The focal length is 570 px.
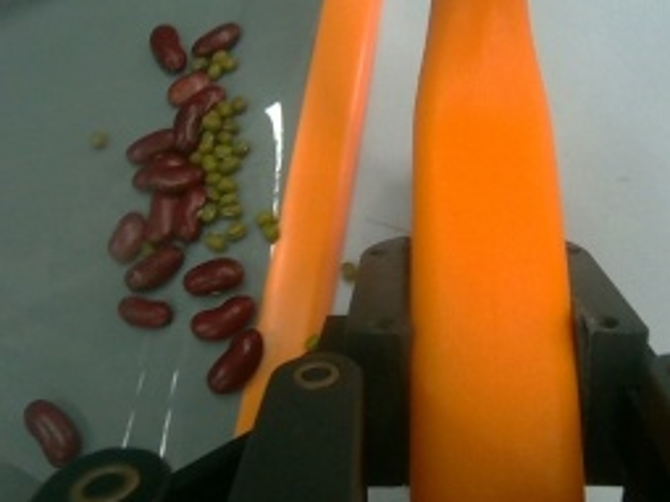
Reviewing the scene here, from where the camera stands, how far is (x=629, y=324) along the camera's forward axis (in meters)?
0.073

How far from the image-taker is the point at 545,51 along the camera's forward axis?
0.540 ft

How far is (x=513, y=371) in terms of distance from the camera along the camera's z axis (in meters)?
0.074

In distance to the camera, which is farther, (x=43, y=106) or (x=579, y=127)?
(x=43, y=106)

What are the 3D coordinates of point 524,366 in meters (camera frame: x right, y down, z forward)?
(0.025, 0.016, 0.074)

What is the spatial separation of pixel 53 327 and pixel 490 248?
0.126 m

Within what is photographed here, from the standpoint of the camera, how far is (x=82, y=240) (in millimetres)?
168

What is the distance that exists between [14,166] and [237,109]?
0.068 meters

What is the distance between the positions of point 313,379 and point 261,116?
0.355 ft

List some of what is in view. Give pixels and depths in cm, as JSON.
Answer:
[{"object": "orange brush handle", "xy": [492, 264], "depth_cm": 8.1}]

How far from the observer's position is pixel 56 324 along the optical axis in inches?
6.37

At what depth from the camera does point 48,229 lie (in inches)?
6.72

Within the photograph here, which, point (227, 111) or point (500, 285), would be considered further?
point (227, 111)

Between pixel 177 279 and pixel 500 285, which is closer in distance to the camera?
pixel 500 285

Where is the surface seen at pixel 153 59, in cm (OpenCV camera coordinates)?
(-5.4, -5.9, 18.4)

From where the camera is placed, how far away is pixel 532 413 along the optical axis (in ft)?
0.234

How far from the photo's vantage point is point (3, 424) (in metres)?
0.155

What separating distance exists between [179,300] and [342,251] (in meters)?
0.045
